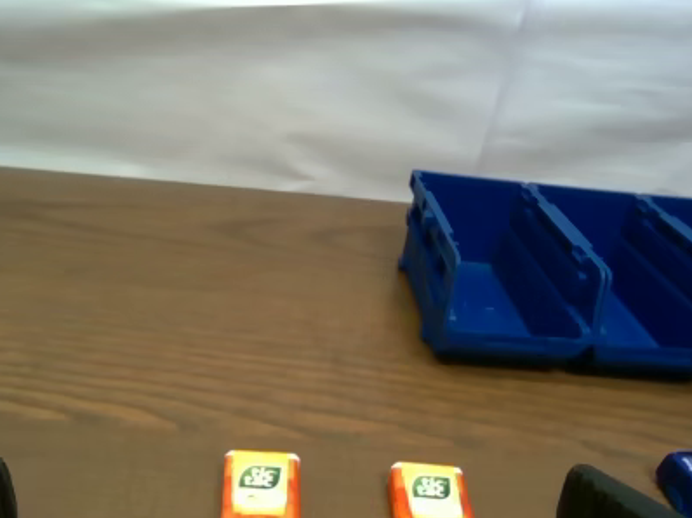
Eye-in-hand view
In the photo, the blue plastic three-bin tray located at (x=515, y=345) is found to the right of the gripper.
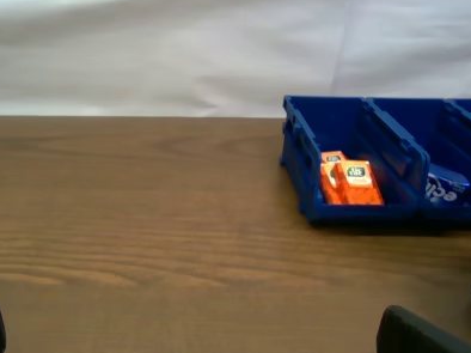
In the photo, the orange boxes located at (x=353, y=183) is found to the right of the gripper.
